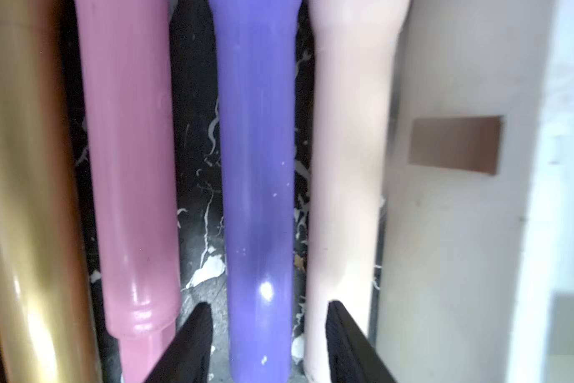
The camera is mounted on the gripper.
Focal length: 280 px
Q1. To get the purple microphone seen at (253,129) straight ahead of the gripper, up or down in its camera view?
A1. up

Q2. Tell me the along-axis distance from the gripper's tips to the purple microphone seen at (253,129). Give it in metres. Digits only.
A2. 0.045

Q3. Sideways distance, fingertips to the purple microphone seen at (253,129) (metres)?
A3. left: 0.008

